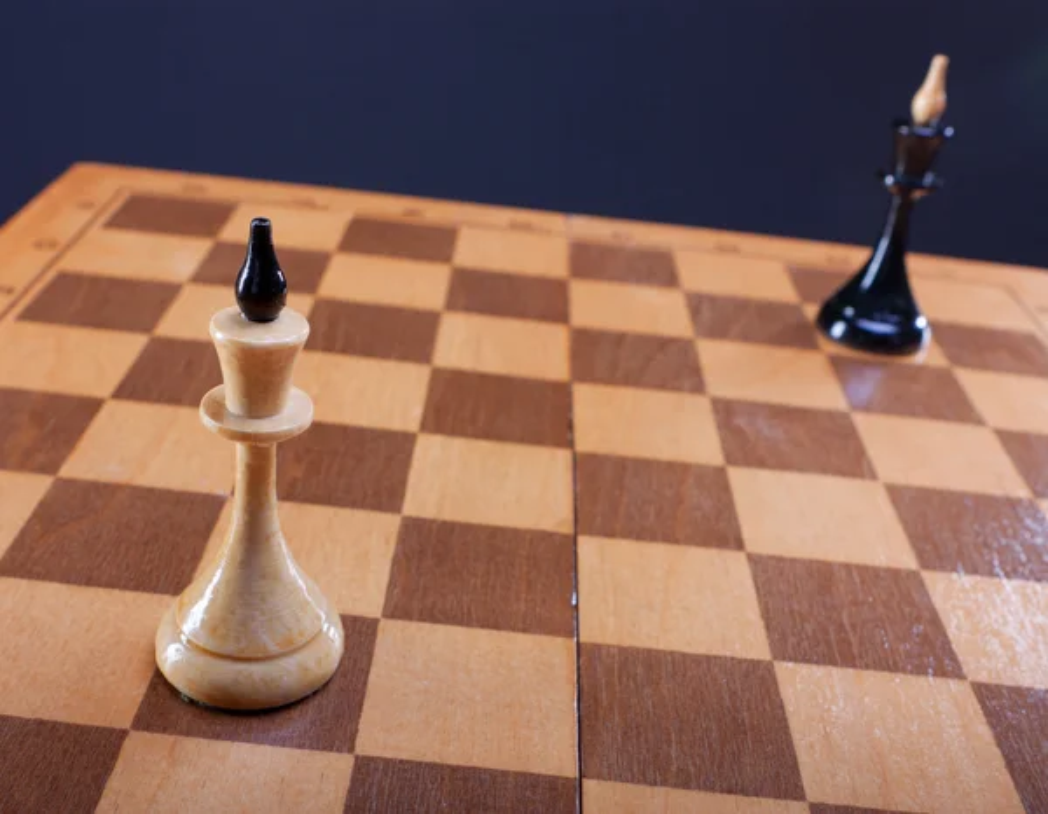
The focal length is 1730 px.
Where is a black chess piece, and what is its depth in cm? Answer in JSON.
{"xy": [884, 269], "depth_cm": 60.6}
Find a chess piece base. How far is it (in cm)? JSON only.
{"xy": [248, 671], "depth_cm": 37.9}
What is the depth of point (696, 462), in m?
0.506
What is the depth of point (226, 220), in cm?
65.7
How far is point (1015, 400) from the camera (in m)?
0.575
